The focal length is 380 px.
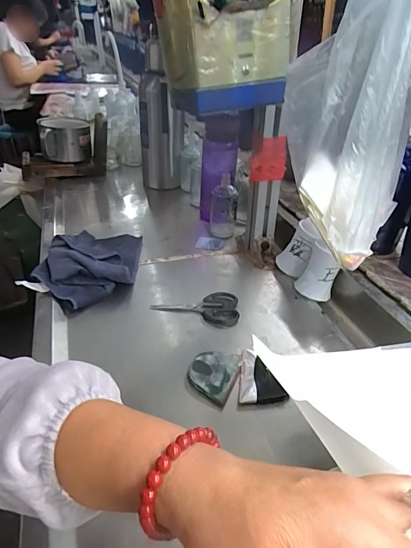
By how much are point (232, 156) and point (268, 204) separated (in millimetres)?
159

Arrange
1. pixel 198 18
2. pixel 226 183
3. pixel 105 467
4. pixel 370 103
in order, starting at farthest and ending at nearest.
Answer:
pixel 226 183
pixel 198 18
pixel 370 103
pixel 105 467

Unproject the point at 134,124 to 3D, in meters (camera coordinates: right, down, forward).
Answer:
(-0.200, -0.423, 1.084)

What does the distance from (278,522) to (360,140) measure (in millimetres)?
320

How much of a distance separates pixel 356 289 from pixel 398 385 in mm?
271

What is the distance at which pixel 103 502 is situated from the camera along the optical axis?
21.0 cm

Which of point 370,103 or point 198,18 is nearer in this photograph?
point 370,103

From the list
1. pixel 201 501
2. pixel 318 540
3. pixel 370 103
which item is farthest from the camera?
pixel 370 103

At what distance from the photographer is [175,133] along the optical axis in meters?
0.888

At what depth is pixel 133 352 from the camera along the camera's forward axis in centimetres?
52.3

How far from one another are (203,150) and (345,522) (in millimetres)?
715

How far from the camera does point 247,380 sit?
0.457 meters

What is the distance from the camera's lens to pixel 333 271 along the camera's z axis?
1.973 feet

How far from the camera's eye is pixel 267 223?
27.30 inches

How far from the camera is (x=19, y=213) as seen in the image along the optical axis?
6.724 ft

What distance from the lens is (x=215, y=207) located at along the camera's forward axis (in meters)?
0.781

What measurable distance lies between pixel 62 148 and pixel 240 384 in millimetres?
832

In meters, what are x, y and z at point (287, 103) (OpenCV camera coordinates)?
(0.083, -0.173, 0.395)

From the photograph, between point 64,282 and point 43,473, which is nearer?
point 43,473

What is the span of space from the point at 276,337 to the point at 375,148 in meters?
0.279

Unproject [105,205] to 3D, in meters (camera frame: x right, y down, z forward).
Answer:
(-0.231, -0.157, 0.874)

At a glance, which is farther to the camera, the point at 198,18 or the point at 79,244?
the point at 79,244

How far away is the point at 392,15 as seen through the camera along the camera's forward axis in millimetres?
324
